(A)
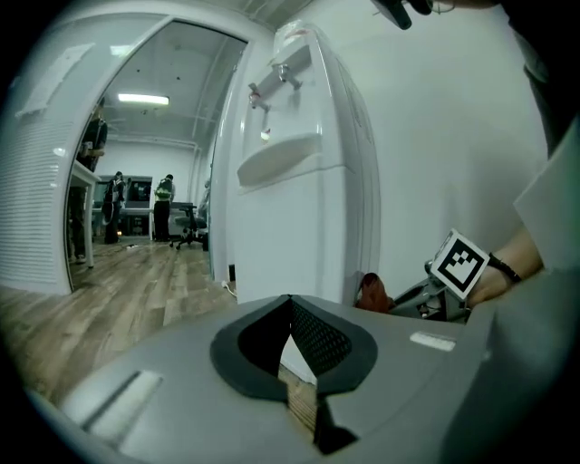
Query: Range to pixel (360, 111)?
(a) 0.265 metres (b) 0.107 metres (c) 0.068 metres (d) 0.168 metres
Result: (a) 0.265 metres
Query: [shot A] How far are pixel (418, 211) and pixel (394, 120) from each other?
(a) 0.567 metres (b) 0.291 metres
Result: (b) 0.291 metres
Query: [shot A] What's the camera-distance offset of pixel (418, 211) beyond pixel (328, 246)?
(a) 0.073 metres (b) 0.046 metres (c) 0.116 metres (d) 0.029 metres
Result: (c) 0.116 metres
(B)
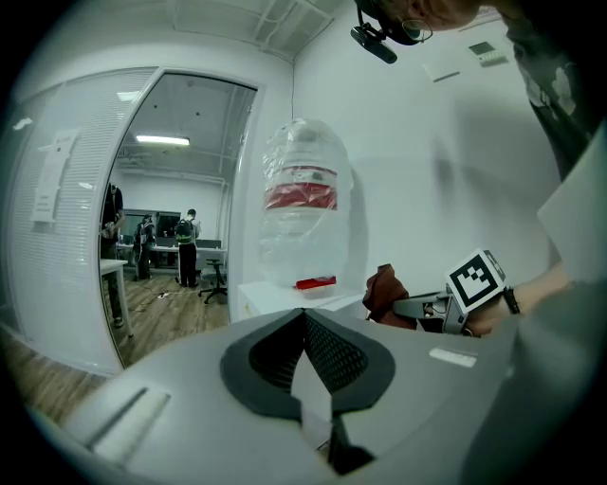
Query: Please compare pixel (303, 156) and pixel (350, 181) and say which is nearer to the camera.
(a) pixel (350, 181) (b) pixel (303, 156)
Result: (b) pixel (303, 156)
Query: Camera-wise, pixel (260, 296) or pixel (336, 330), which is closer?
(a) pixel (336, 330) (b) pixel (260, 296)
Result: (a) pixel (336, 330)
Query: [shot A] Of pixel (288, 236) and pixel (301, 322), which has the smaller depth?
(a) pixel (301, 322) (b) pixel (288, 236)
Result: (a) pixel (301, 322)
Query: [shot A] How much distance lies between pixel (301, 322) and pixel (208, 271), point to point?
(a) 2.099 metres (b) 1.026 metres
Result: (b) 1.026 metres
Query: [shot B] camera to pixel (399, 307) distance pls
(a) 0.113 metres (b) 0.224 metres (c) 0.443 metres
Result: (b) 0.224 metres
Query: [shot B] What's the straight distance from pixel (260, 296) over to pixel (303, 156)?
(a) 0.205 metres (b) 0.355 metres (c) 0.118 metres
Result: (b) 0.355 metres
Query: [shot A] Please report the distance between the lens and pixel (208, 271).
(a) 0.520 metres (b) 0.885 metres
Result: (b) 0.885 metres
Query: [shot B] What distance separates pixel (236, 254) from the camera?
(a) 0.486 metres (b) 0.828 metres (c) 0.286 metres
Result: (b) 0.828 metres
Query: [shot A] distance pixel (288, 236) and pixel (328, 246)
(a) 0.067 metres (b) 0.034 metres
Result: (a) 0.067 metres
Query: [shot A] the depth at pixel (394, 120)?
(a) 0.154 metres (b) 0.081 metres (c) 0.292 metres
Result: (c) 0.292 metres
